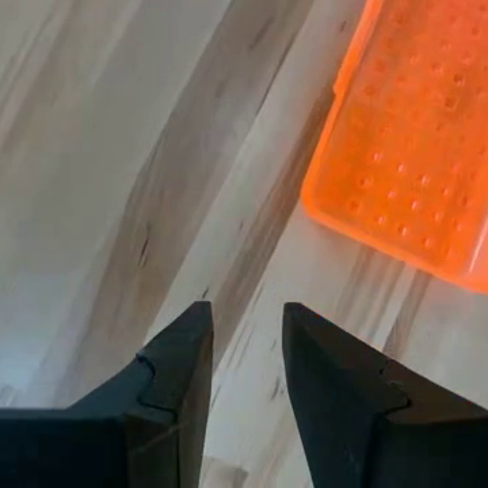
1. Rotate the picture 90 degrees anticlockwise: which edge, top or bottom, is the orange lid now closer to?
top
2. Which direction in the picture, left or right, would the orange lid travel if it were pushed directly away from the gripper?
right
